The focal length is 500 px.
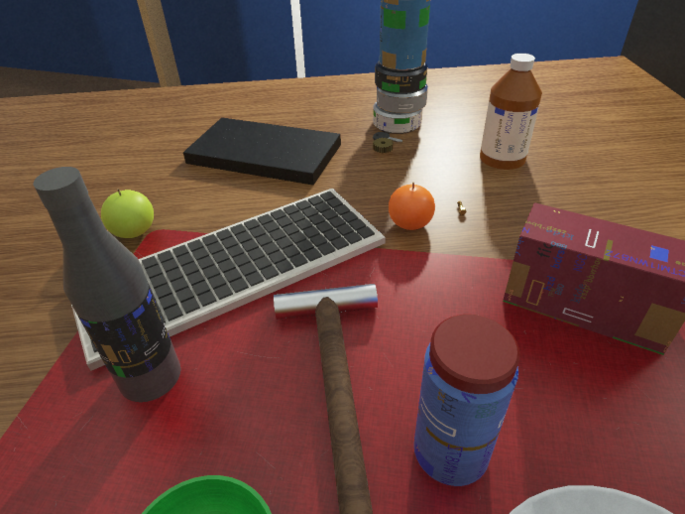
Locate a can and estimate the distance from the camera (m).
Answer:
(399, 79), 0.783 m

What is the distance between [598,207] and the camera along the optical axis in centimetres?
68.0

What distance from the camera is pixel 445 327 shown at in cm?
34.6

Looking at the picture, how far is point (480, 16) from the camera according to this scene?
8.363ft

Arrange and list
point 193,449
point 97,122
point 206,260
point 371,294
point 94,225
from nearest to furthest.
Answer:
point 94,225
point 193,449
point 371,294
point 206,260
point 97,122

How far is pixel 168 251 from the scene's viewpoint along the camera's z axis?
61.1 centimetres

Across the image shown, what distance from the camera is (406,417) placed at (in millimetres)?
457

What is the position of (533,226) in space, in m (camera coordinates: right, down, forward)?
(0.191, -0.030, 0.504)

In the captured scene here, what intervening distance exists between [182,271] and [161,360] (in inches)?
6.03

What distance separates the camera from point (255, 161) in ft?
2.477

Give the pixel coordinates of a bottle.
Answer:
(109, 291)

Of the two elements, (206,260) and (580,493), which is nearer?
(580,493)

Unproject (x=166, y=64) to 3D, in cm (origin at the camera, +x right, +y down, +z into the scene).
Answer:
(-94.4, -102.5, 265.0)

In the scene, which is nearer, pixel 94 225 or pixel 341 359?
pixel 94 225

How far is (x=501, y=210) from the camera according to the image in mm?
682

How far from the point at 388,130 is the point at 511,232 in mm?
303

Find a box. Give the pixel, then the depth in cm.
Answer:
[265,150], 77.9 cm

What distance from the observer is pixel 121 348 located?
1.385ft

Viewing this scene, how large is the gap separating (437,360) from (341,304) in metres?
0.217

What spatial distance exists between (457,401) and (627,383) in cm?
24.4
